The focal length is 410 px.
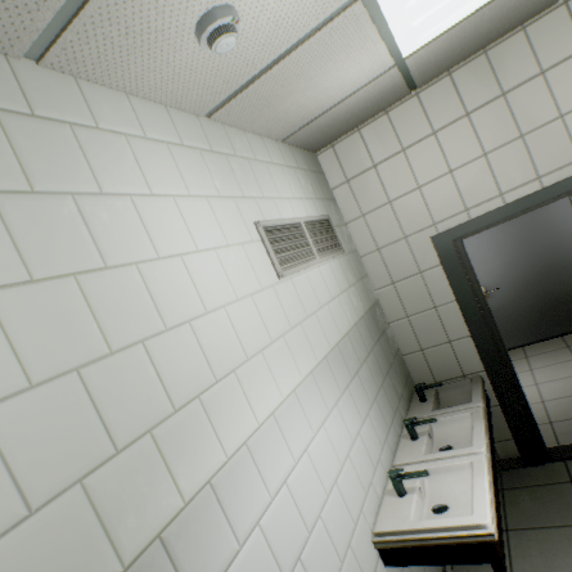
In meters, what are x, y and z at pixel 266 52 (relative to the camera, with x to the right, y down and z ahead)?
(-0.09, -1.01, 1.93)

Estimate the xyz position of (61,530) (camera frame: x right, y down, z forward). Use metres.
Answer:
(-0.50, 0.55, 0.84)

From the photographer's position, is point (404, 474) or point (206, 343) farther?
point (404, 474)

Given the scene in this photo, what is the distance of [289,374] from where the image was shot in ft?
6.43

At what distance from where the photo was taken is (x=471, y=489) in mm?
2225

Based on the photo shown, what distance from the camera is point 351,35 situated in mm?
2155

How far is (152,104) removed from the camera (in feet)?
6.08

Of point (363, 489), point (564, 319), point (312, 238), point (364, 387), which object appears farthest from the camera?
point (564, 319)

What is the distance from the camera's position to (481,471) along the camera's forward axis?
2.18 metres

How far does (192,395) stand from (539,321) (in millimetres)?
6339

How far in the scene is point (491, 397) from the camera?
363 cm

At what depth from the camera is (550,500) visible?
3.10m

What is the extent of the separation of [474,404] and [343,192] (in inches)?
81.6

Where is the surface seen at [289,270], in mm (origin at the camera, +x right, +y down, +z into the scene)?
(15, -76, 2387)

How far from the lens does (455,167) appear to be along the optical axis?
3.47 m

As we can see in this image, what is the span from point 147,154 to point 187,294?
23.5 inches

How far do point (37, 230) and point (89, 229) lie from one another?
172 millimetres

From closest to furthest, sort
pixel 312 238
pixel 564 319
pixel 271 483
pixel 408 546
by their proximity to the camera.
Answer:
pixel 271 483
pixel 408 546
pixel 312 238
pixel 564 319

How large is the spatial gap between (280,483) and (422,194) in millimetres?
2784

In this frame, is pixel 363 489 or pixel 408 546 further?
pixel 363 489

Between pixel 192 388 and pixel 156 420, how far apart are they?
202mm

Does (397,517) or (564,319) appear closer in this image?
(397,517)

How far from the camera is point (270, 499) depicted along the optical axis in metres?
1.48
